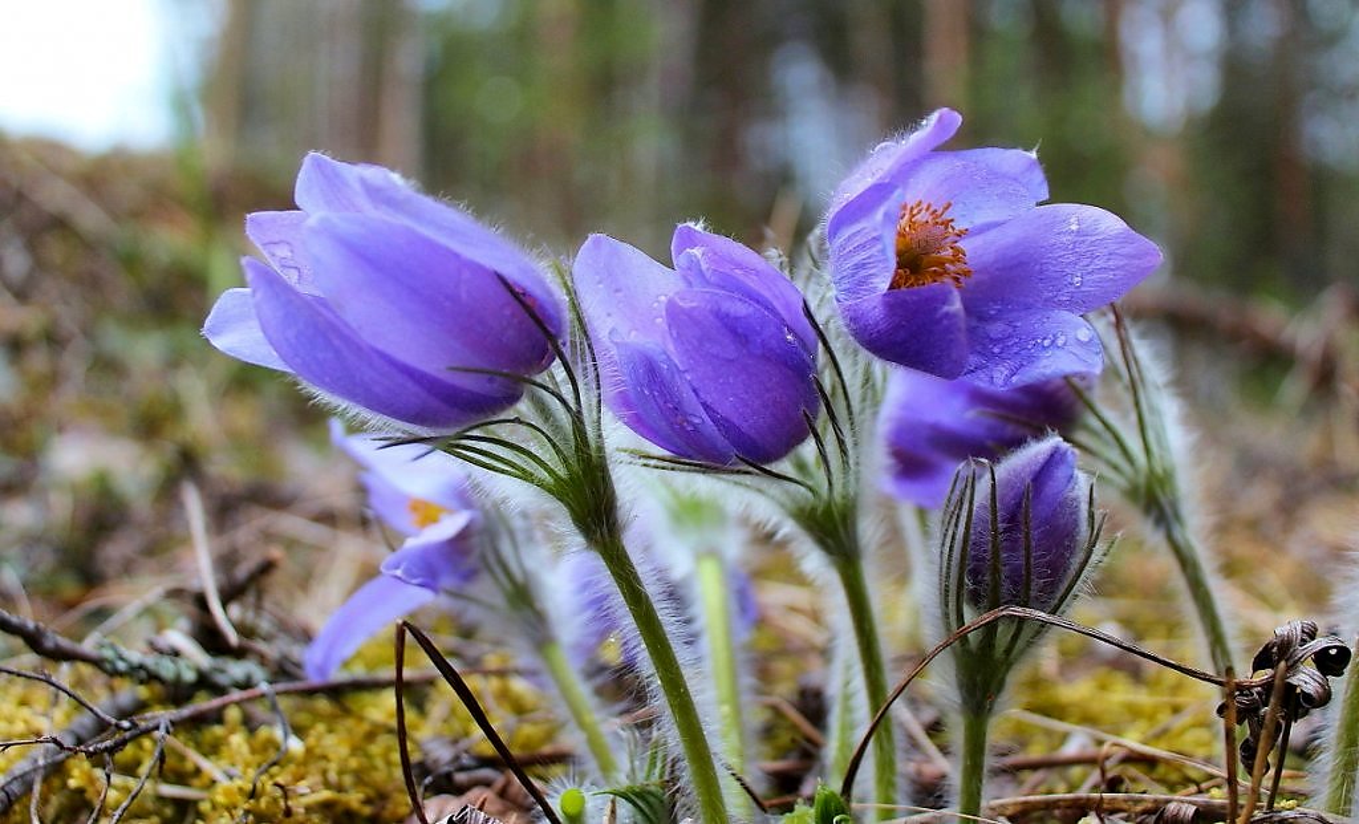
Q: Depth check: is the purple pasque flower at pixel x=388, y=300 in front of the flower stalk at pixel x=1155, y=478 from the camera's point of view? (yes/no)
A: yes
Q: Would you say the pale green stem segment at pixel x=722, y=653 or the purple petal at pixel x=356, y=362 is farther from the camera?
A: The pale green stem segment sits farther back.
Q: The pale green stem segment at pixel x=722, y=653 is how far from the flower center at pixel x=928, y=248? A rough figure will do.
A: Looks like 95 millimeters.
Q: What's the z-distance of the spot at pixel x=839, y=491 from the camera? A rough figure will do.
A: Depth: 242 millimeters.
